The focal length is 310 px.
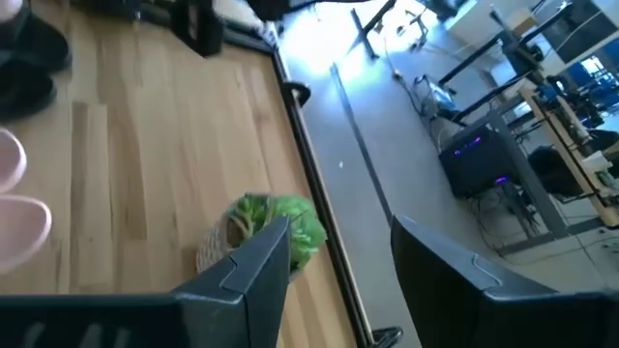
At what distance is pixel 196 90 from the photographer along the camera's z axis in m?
0.629

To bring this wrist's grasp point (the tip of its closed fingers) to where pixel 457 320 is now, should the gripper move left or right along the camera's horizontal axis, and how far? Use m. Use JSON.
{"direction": "right", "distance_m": 0.020}

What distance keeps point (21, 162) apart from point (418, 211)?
245.4 cm

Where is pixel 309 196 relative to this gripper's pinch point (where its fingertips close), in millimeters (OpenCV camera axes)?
(-24, 29, 558)

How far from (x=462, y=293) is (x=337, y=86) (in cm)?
275.6

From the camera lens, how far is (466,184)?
9.270 ft

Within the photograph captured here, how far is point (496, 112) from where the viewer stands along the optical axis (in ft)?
9.086

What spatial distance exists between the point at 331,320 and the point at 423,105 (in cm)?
321.4

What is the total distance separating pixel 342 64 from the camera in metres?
2.946

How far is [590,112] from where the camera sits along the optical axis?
9.047ft

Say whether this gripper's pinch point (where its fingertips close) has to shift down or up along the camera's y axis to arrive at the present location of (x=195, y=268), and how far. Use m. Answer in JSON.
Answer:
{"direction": "down", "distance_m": 0.122}

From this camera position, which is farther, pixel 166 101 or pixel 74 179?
pixel 166 101

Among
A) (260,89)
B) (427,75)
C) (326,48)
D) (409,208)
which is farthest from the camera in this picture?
(427,75)

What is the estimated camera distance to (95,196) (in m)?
0.435

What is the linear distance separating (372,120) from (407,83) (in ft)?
3.407

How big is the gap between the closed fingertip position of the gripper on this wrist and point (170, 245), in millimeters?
428

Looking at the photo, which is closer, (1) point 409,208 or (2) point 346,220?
(2) point 346,220

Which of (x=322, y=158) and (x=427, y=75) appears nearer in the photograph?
(x=322, y=158)

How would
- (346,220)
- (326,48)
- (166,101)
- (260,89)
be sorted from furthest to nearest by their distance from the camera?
(326,48) → (346,220) → (260,89) → (166,101)

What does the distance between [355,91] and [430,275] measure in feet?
9.453

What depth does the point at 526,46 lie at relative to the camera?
274.8 centimetres

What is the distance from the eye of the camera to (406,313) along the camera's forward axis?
6.297 feet

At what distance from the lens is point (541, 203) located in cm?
245.5

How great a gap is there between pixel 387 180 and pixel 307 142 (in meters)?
1.833

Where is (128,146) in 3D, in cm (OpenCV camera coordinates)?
(-29.9, -4.5, 49.5)

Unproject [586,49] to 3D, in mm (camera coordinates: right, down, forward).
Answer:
(2167, -998, 2479)

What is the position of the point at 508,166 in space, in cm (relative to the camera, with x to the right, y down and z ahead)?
(159.7, -6.4, 257.7)
